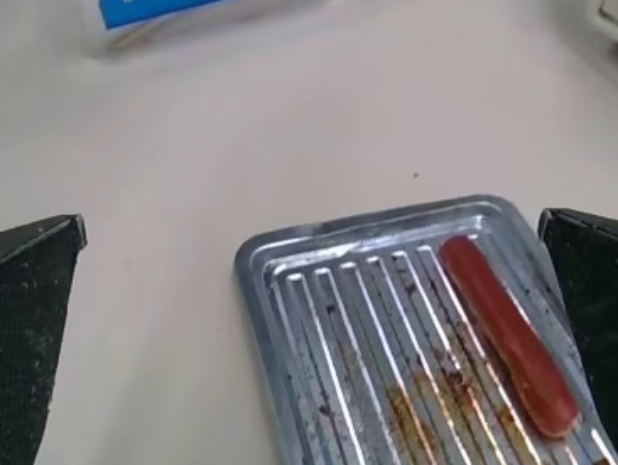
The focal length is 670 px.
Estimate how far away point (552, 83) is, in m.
0.404
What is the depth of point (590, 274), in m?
0.089
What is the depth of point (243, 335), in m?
0.291
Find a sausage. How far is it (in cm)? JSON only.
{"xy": [541, 386], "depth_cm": 25.7}
